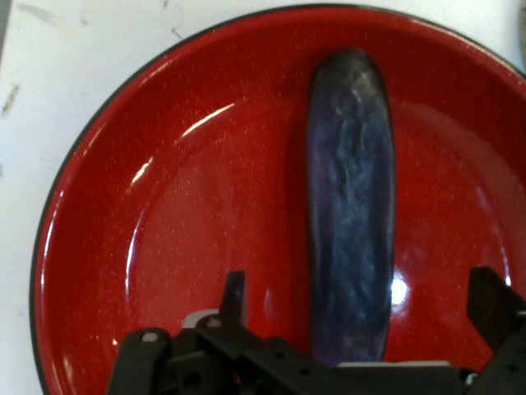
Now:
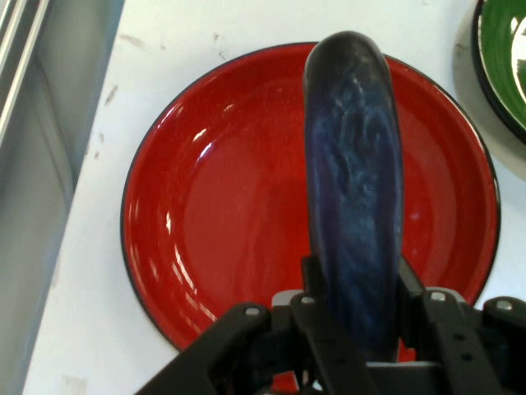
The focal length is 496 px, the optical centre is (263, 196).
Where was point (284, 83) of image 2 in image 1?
[275, 71]
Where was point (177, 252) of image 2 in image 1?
hidden
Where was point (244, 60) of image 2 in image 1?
[213, 39]
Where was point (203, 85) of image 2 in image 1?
[150, 82]
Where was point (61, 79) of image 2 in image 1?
out of view
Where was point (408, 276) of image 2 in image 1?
moved
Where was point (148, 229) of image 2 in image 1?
[78, 319]
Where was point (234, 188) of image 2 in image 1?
[211, 237]
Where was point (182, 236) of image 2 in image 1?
[134, 321]
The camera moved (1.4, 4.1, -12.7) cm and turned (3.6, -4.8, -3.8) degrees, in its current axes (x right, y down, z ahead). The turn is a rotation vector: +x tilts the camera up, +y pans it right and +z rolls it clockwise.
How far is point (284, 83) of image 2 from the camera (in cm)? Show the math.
In image 1: (275, 71)
Lens distortion: small
Corrected for the turn = (275, 71) rotated by (-3.6, 4.8, 3.8) degrees = (323, 105)
Disparity in x = 323 - 284 = 39 px
Pixels from centre = 323 - 263 = 60 px
Depth = (focal length × move right - pixels from centre × move ahead) / disparity = (496 × 1.4 - 60 × (-12.7)) / 39 = (694.4 - (-762)) / 39 = 1456.4 / 39 = 37.3 cm
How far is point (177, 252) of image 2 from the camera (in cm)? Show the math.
In image 1: hidden, so can't triangulate
Depth by eye ≈ 35.5 cm
